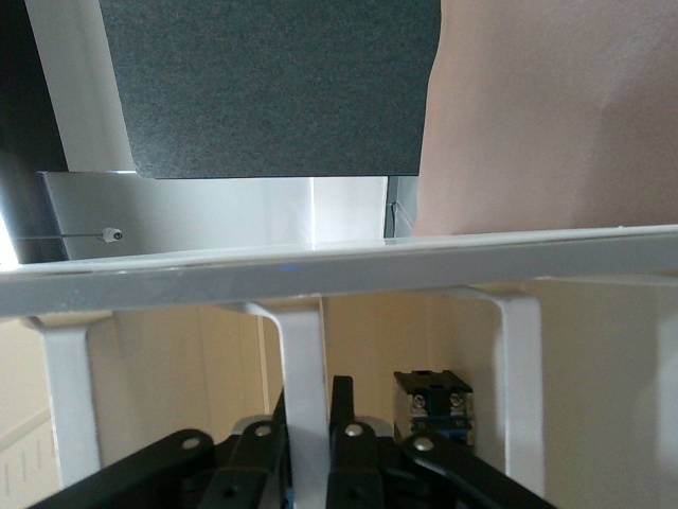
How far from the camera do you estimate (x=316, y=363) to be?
119 mm

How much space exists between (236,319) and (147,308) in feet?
0.485

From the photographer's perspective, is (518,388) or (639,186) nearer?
(518,388)

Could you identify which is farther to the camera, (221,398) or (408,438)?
(221,398)

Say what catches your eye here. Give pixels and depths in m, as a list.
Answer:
- drawer handle (304, 409): 0.121 m
- button (432, 406): 0.182 m

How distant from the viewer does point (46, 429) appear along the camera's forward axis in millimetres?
194

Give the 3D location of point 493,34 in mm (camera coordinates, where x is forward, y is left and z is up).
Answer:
(341, -126, 188)

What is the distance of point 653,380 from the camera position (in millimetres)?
160

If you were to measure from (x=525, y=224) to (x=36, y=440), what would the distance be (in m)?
0.316

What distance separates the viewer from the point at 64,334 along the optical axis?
11.4 cm

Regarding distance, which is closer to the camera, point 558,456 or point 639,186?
point 639,186

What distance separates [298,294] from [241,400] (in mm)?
179

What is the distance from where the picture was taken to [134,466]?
3.94 inches

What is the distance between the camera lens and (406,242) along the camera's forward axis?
0.126 m

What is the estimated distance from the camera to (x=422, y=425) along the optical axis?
180mm

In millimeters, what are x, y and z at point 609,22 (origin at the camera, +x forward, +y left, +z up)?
(212, -139, 123)

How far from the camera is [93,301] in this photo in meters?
0.109

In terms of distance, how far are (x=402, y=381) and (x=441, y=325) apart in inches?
1.47
